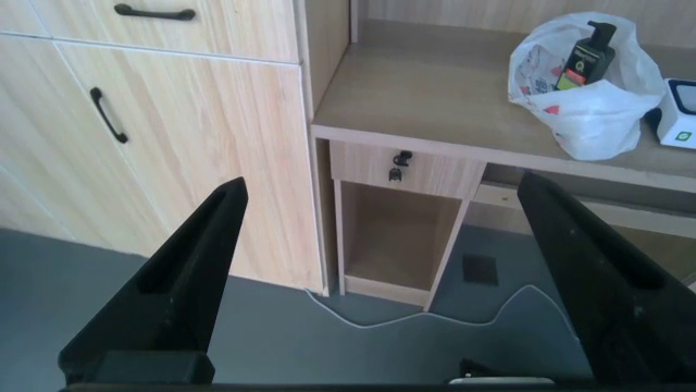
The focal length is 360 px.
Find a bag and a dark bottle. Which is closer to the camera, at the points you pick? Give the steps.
Bag: pixel (591, 113), depth ≈ 55.5 cm
Dark bottle: pixel (591, 58), depth ≈ 64.0 cm
Depths: 55.5 < 64.0
Closer: bag
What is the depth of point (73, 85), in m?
0.68
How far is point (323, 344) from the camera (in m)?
1.05
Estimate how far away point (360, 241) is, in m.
1.14
